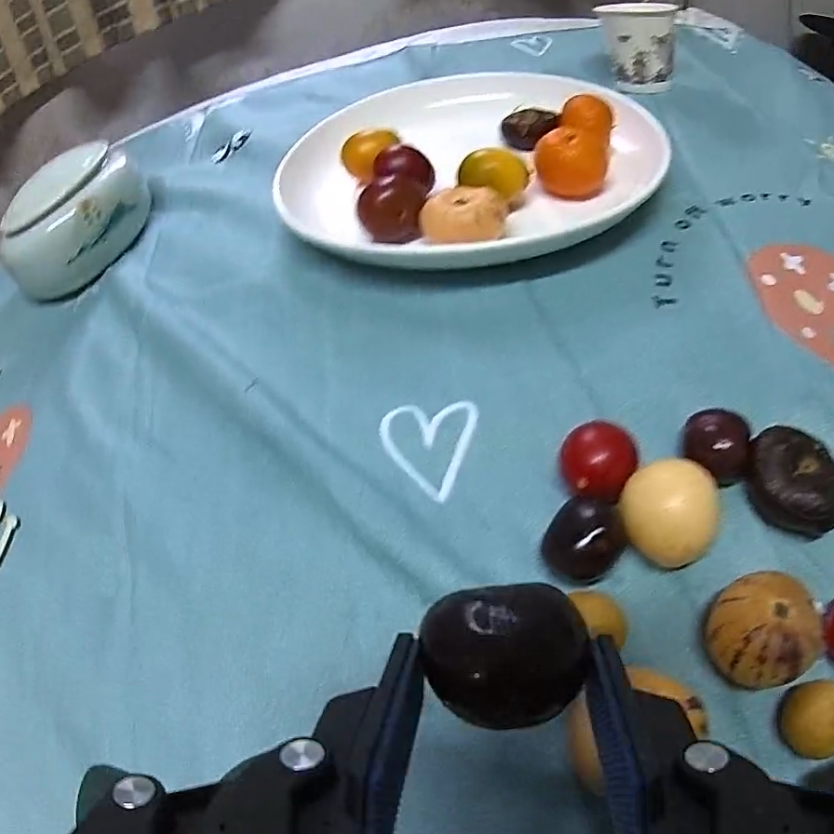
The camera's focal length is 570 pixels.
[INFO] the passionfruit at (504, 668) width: 3.4 cm
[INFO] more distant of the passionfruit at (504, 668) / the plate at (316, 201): the plate
